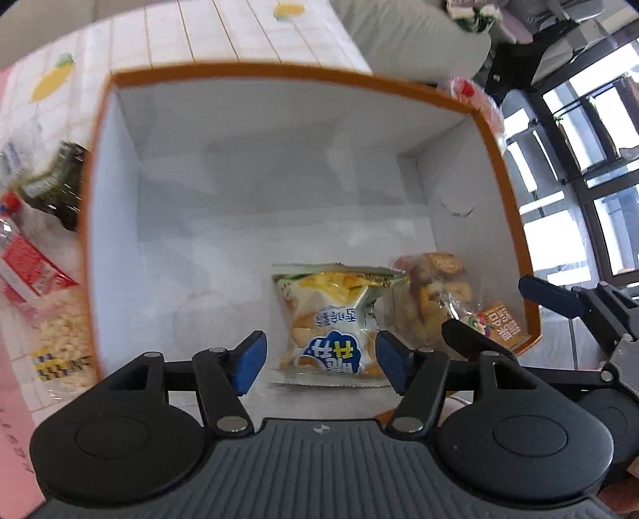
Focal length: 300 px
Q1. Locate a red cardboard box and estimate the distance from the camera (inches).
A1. I don't see any red cardboard box in this image.

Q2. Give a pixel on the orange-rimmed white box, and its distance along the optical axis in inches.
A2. (280, 74), 6.2 in

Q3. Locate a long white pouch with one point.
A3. I don't see any long white pouch in this image.

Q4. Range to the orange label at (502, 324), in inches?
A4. Approx. 7.8 in

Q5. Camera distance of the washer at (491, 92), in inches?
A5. I don't see a washer.

